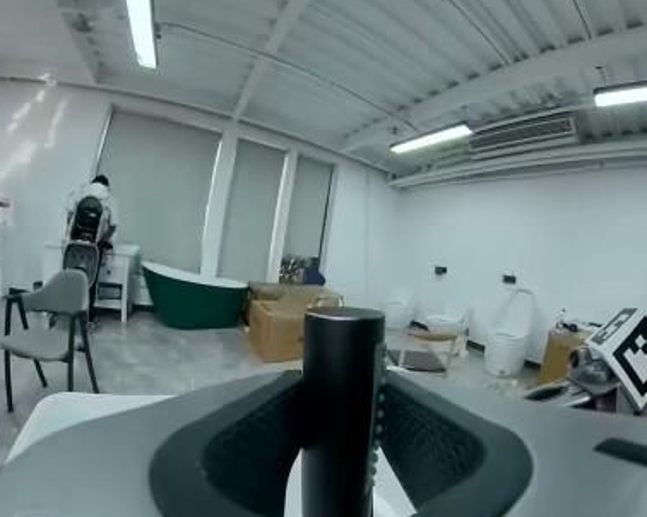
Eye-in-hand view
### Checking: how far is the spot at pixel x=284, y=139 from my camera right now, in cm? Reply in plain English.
From the viewpoint of this photo, the spot at pixel x=284, y=139 is 369.3 centimetres away.

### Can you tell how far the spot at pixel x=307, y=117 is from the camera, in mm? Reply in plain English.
Seen from the camera, the spot at pixel x=307, y=117 lies at a depth of 3314 millimetres.

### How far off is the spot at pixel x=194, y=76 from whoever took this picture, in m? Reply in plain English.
Along the camera's viewing axis, the spot at pixel x=194, y=76 is 2.475 metres out.

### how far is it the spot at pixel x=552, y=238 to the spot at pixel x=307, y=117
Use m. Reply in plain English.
The direct distance between the spot at pixel x=552, y=238 and the spot at pixel x=307, y=117 works out to 3.623 metres.

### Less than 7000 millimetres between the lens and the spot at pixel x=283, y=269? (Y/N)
Y.

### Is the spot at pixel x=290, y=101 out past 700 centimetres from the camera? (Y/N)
N.

